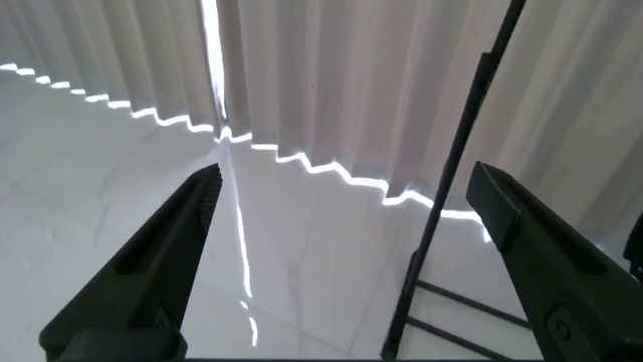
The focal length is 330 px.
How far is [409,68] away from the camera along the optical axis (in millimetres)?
1130

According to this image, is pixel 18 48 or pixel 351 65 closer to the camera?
pixel 351 65

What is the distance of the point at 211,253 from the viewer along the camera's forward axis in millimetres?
1090

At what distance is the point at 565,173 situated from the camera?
1.124 meters

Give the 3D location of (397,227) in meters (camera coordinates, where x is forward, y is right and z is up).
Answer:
(1.244, 0.296, -0.175)

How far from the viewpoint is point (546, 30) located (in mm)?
940

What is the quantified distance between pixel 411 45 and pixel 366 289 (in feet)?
2.662

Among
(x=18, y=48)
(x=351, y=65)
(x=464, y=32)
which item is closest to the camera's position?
(x=464, y=32)

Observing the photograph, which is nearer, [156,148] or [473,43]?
[473,43]

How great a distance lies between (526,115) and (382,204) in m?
0.593

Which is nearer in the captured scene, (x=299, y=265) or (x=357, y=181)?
(x=299, y=265)

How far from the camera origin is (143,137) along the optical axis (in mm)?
1607

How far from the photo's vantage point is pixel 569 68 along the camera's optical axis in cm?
96.1

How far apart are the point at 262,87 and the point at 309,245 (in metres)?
0.719

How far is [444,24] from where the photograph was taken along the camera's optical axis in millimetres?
1035

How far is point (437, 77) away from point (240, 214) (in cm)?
86.8

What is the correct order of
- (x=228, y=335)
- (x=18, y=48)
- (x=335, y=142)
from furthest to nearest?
(x=18, y=48)
(x=335, y=142)
(x=228, y=335)

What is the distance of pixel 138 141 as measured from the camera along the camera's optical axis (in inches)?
62.27

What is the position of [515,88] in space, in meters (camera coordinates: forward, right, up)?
(1.054, 0.638, 0.301)

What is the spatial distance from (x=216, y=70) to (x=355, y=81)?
2.164ft

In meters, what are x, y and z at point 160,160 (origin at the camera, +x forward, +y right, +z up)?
(1.474, -0.720, 0.097)

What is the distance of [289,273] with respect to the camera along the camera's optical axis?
1060 millimetres

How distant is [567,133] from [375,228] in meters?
0.710
